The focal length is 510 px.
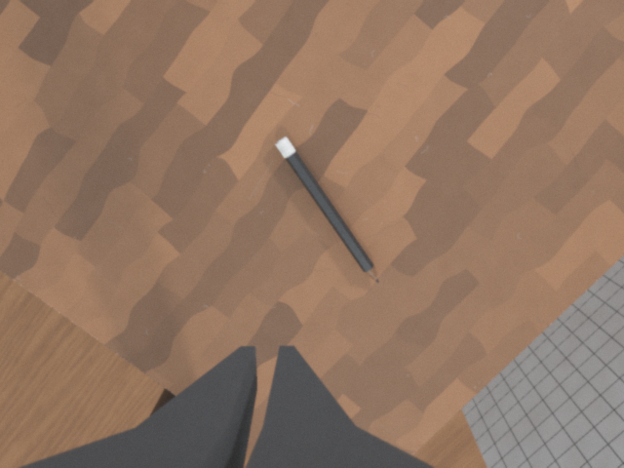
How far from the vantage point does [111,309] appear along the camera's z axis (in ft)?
1.325

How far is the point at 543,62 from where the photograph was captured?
0.349 m

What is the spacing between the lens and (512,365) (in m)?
0.935

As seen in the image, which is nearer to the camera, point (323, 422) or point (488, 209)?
point (323, 422)

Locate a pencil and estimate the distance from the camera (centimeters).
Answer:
(326, 207), 36.9 centimeters

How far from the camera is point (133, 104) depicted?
36.2 centimetres

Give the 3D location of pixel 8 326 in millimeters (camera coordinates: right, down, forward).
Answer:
(-719, 218, 1202)

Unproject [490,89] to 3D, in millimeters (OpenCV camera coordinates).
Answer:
(123, -100, 354)

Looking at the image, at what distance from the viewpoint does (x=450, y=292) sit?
39.3 centimetres

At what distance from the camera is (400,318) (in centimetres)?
40.0

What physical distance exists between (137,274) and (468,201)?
25.6cm

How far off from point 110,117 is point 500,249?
0.301m

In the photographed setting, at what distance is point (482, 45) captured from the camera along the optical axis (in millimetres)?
347

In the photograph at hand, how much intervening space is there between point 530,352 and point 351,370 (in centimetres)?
62.6

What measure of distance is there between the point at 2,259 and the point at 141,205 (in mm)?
122

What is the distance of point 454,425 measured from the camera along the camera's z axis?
4.077 ft

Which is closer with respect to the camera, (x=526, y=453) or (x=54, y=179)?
(x=54, y=179)
